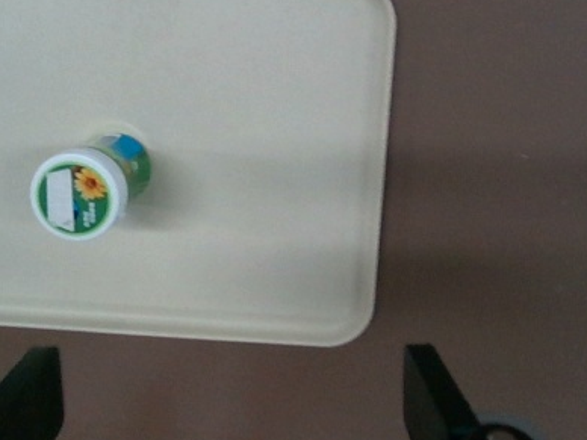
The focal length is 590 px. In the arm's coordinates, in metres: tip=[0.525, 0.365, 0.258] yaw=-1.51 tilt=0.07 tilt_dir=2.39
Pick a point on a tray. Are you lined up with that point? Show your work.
Tray: pixel (250, 79)
Where the gripper would land: (279, 157)
Offset right in the image ≈ -0.020 m
Offset up in the image ≈ 0.055 m
Image right, in the arm's axes = (cos(yaw), sin(yaw)) = (cos(-1.51), sin(-1.51)) = (0.061, -0.998)
Image up, in the arm's axes = (-sin(yaw), cos(yaw)) = (0.998, 0.061)
Move = offset right × image right + offset up × image up = -0.020 × (0.061, -0.998) + 0.055 × (0.998, 0.061) = (0.054, 0.023) m
Goal = tip + move = (0.525, 0.365) + (0.054, 0.023) = (0.579, 0.388) m
Length of the move = √(0.054² + 0.023²) = 0.059 m
Lined up (within 0.02 m)? 0.059 ≥ 0.02, so no
